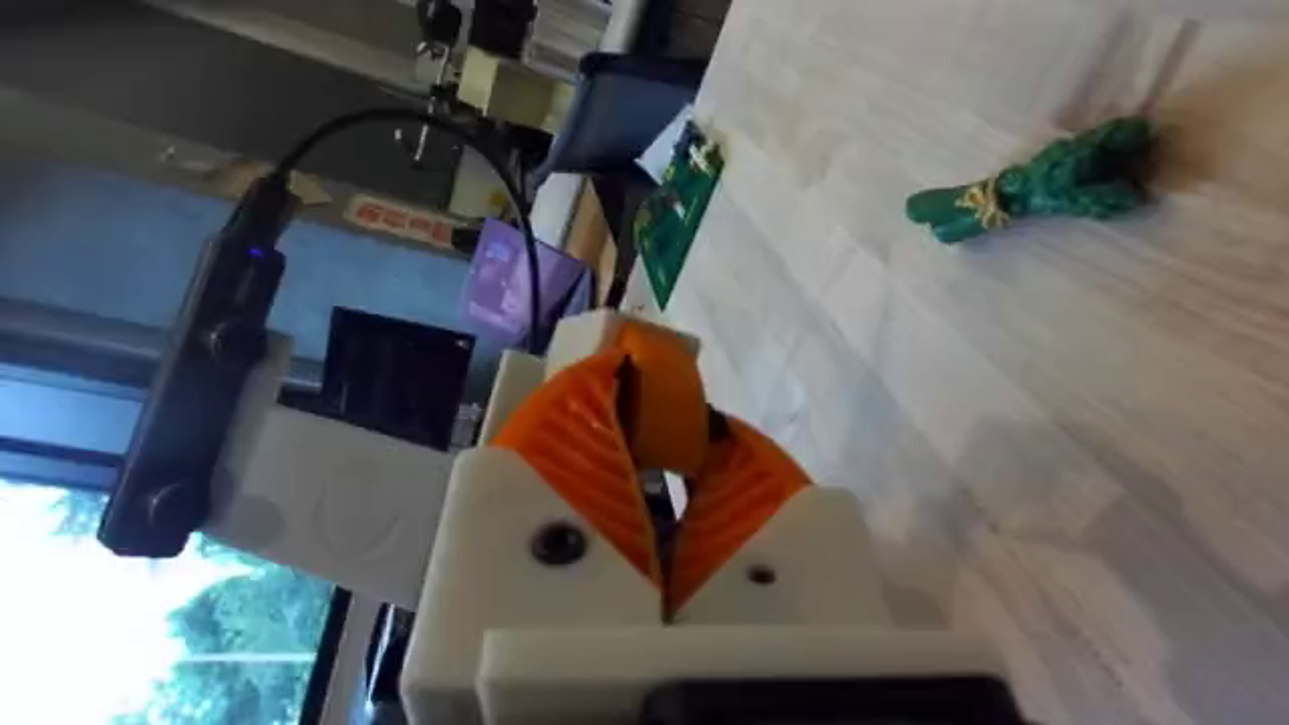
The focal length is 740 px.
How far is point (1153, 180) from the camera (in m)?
0.252
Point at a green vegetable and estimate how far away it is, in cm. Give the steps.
Pixel: (1038, 182)
Opposite edges: (935, 235), (1148, 155)
Size in pixels = √((1148 - 935)² + (235 - 155)²) = 228 px
Physical size ≈ 8.8 cm
Depth = focal length · physical size / size in pixels = 740 · 8.8 / 228 = 28.6 cm
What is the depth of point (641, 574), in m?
0.134
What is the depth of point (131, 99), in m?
4.742
